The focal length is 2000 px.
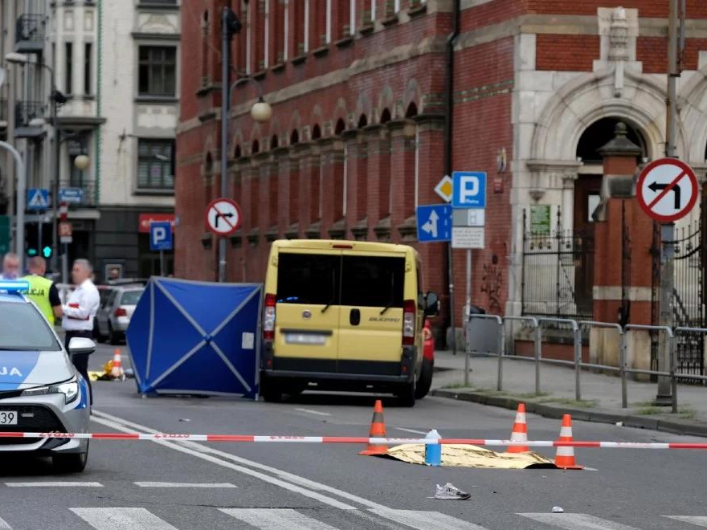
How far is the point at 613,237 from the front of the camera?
29775mm

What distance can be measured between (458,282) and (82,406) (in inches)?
932

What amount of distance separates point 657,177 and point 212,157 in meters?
35.5

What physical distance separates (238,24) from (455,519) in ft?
100

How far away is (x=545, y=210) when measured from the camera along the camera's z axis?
3520 cm

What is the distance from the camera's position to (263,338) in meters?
25.0

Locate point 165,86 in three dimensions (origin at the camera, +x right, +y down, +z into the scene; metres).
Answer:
(-7.16, -6.83, 76.23)

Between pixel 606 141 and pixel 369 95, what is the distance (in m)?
8.57

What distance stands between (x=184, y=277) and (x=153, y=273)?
15471mm

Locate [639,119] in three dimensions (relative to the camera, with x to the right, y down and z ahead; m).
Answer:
(5.06, -2.58, 35.29)

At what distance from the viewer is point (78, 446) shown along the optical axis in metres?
14.7

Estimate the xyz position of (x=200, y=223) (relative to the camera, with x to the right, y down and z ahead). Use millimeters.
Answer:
(-4575, -1237, 59677)

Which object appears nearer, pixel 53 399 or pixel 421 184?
pixel 53 399

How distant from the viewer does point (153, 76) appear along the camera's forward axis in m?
76.1

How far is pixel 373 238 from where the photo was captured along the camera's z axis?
43.4 m

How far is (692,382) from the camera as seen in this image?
87.5ft

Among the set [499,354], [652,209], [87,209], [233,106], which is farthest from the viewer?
[87,209]

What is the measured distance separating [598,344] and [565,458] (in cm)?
1115

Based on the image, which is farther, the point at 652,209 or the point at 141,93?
the point at 141,93

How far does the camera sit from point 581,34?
1380 inches

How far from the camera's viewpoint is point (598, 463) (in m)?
17.4

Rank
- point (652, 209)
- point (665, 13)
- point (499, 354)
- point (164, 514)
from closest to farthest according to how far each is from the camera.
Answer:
point (164, 514) → point (652, 209) → point (499, 354) → point (665, 13)

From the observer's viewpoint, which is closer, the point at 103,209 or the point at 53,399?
the point at 53,399
